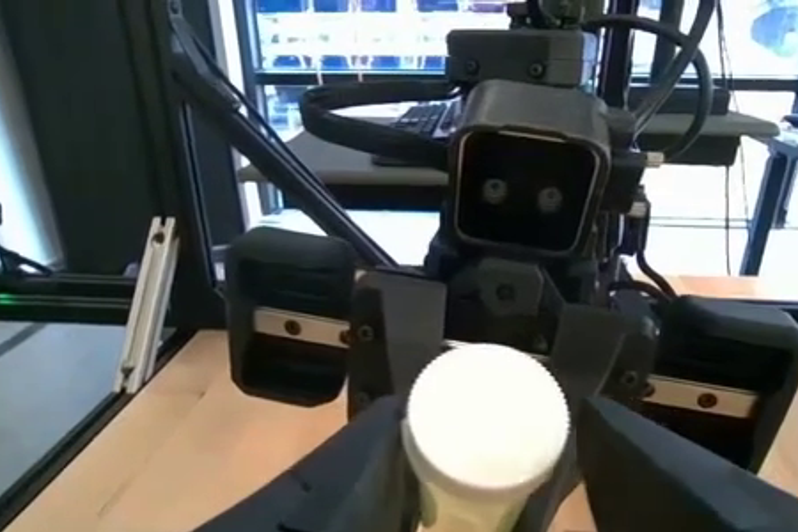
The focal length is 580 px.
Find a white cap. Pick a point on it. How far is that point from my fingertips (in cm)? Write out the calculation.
Where the fingertips would meet: pixel (500, 418), depth: about 10.9 cm
White cap: pixel (488, 408), depth: about 9.1 cm
Forward = object depth - fingertip depth = 9.1 - 10.9 = -1.8 cm
Right of the fingertips: about -0.4 cm
Down from the fingertips: about -0.4 cm
Straight-line distance = sqrt(forward^2 + right^2 + down^2) = sqrt((-1.8)^2 + (-0.4)^2 + (-0.4)^2) = 1.9 cm
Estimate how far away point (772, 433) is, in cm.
18.9
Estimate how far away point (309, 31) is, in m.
3.199
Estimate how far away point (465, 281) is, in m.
0.189
